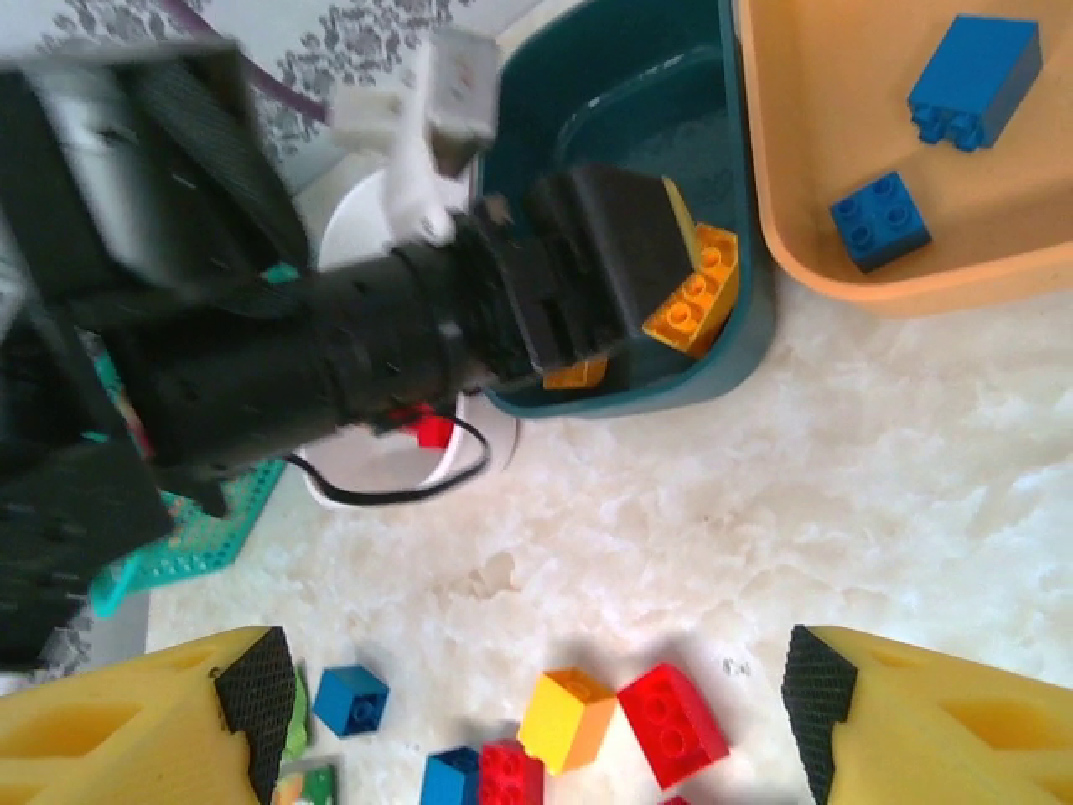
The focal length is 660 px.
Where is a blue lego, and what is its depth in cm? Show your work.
Position in the image: (984, 66)
Opposite edges: (935, 55), (1018, 105)
Apparent size = sqrt((1018 - 935)^2 + (105 - 55)^2) = 97 px
Physical size ≈ 4.1 cm
Depth = focal length * physical size / apparent size = 660 * 4.1 / 97 = 27.9 cm
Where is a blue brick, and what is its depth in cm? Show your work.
Position in the image: (352, 696)
Opposite edges: (340, 735), (360, 665)
Apparent size = sqrt((360 - 340)^2 + (735 - 665)^2) = 73 px
Physical size ≈ 4.7 cm
Depth = focal length * physical size / apparent size = 660 * 4.7 / 73 = 42.5 cm
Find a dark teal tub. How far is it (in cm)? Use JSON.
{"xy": [627, 83], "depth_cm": 42.2}
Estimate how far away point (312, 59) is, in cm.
54.0
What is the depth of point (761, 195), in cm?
28.2
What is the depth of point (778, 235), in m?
0.275
